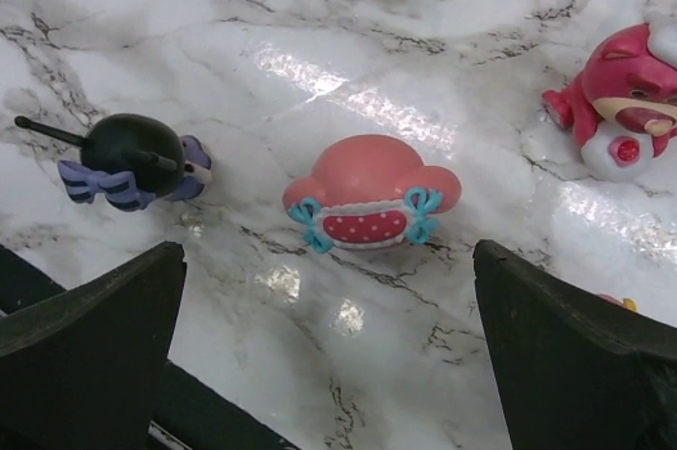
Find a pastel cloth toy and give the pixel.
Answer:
not visible
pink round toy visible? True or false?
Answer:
true
